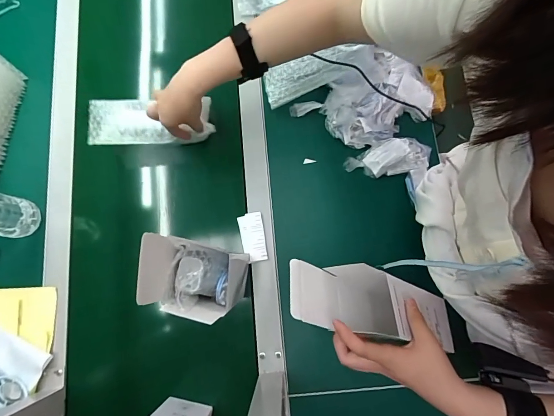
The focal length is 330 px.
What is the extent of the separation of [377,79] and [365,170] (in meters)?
0.161

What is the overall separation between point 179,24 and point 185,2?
0.126 metres

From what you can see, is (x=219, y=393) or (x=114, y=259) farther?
(x=114, y=259)

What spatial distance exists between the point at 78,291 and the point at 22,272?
0.505ft

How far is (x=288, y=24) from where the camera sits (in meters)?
0.376

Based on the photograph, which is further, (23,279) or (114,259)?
(114,259)

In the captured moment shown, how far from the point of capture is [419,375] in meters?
0.338

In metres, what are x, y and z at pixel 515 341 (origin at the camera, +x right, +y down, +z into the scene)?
(0.284, 0.158, 0.391)

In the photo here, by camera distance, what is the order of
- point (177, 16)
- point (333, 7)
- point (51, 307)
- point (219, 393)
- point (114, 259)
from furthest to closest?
point (177, 16) → point (114, 259) → point (219, 393) → point (51, 307) → point (333, 7)

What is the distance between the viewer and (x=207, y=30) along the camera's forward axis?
2050 millimetres

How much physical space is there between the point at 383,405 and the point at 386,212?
349 mm

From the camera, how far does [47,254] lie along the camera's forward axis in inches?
21.72

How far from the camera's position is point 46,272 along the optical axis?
0.543m

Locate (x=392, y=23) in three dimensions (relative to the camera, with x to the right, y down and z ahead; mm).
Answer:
(97, -155, 276)

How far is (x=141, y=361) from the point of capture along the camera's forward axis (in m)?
0.680

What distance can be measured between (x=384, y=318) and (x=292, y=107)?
375 millimetres

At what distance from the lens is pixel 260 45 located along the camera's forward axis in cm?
38.8

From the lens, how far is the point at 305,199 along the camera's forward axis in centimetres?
58.3

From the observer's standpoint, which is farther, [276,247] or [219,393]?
[219,393]

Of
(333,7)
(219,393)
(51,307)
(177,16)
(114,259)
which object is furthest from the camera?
(177,16)

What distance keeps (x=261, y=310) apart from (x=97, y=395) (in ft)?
1.192

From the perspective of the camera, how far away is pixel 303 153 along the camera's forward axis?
57.7cm

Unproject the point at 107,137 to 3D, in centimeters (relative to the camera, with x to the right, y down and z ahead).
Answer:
(-27.4, -11.3, 53.1)
